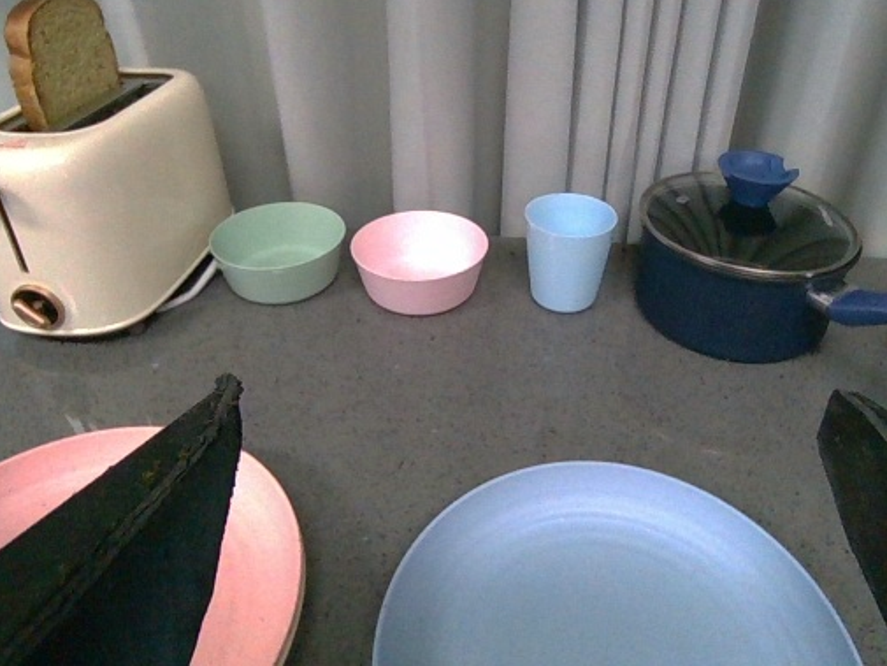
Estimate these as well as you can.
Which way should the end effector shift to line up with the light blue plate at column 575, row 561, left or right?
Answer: right
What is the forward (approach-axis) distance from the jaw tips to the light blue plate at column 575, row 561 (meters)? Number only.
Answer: 0.170
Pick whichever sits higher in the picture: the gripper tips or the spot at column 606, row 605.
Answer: the gripper tips
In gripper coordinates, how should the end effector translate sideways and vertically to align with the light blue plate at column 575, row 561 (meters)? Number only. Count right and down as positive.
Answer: 0.050, 0.268
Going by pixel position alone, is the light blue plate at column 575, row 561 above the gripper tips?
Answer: no
